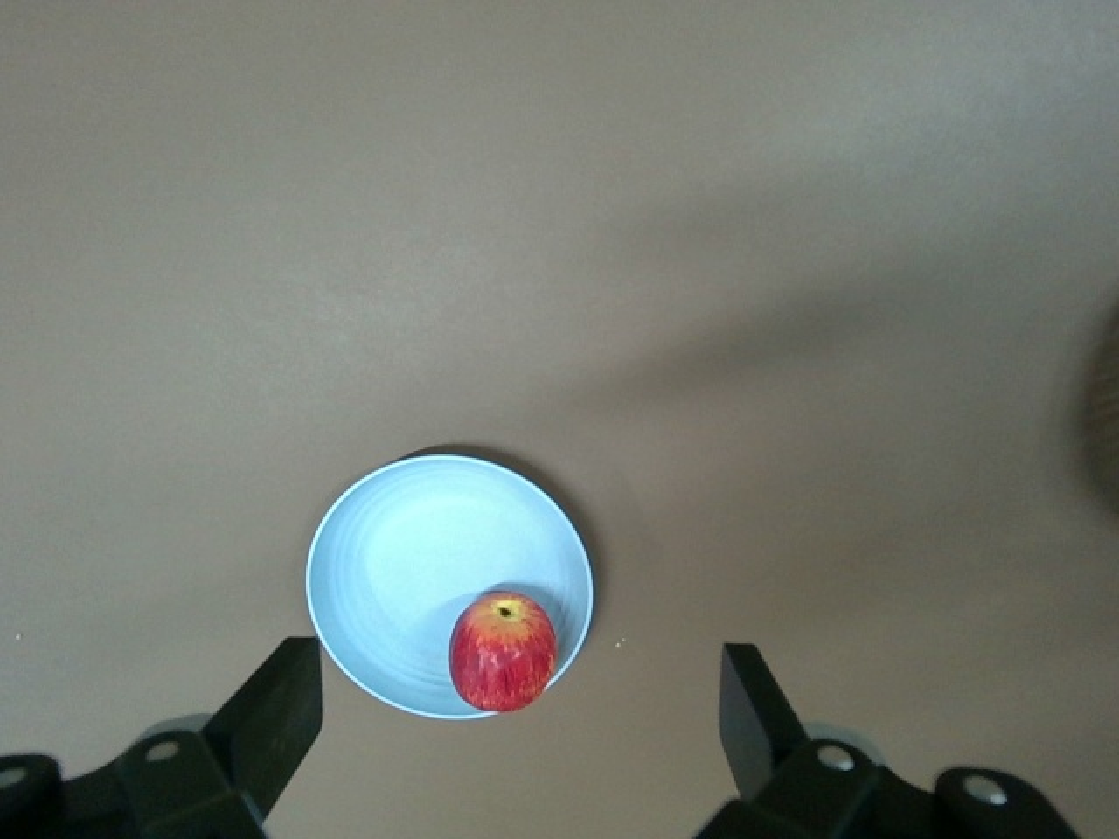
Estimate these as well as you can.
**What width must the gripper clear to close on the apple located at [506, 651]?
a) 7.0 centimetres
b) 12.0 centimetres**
a

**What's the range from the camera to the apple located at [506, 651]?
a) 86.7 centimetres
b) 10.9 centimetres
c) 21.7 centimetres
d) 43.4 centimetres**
d

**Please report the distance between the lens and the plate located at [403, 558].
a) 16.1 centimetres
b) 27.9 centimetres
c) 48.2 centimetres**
c

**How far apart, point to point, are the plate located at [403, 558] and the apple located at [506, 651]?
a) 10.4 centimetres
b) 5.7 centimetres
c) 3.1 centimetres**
a

